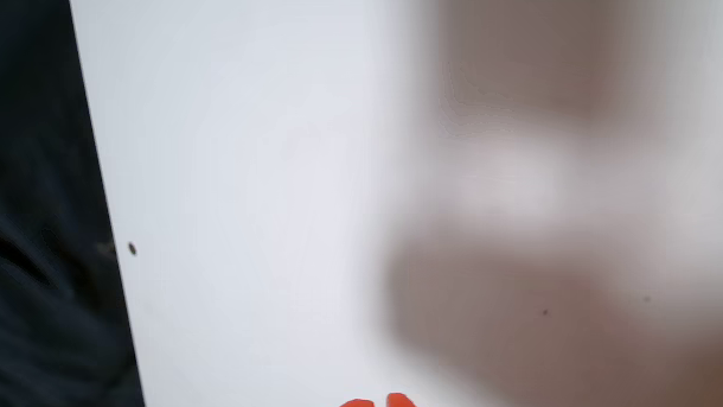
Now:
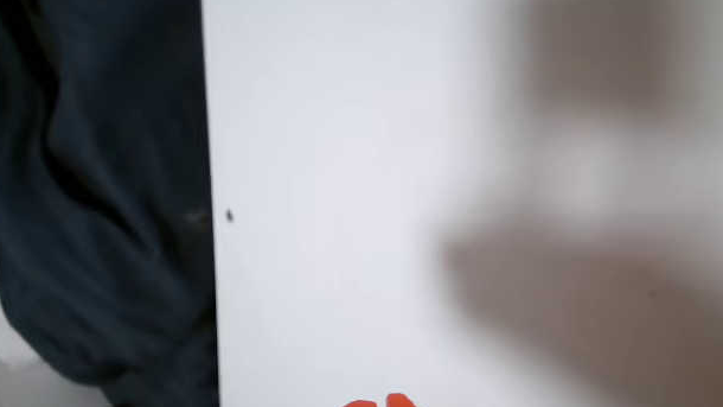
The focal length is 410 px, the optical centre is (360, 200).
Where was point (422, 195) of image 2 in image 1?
[324, 216]
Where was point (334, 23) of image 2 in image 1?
[210, 33]
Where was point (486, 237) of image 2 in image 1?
[392, 257]
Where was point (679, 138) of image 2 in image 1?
[564, 143]
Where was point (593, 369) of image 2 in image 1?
[510, 386]
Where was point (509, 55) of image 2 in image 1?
[389, 63]
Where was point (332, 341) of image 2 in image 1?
[255, 376]
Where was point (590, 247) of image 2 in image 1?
[492, 261]
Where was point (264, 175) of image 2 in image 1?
[162, 203]
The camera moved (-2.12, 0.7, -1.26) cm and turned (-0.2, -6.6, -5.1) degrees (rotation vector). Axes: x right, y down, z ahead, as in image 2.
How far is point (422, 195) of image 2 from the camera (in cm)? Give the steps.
In image 1: (324, 216)
Lens distortion: small
Corrected for the turn = (324, 216) rotated by (0.2, 6.6, 5.1) degrees = (370, 213)
Parallax in x = 370 − 422 = -52 px
Pixels from centre = 370 − 360 = 10 px
Depth = (focal length × move right − pixels from centre × move ahead) / parallax = (410 × (-2.12) − 10 × (-1.26)) / (-52) = (-869.2 − (-12.6)) / (-52) = -856.6 / (-52) = 16.5 cm
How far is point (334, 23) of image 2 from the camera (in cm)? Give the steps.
In image 1: (210, 33)
Lens distortion: small
Corrected for the turn = (210, 33) rotated by (0.2, 6.6, 5.1) degrees = (276, 27)
Parallax in x = 276 − 334 = -58 px
Pixels from centre = 276 − 360 = -84 px
Depth = (focal length × move right − pixels from centre × move ahead) / parallax = (410 × (-2.12) − (-84) × (-1.26)) / (-58) = (-869.2 − 105.84) / (-58) = -975.04 / (-58) = 16.8 cm
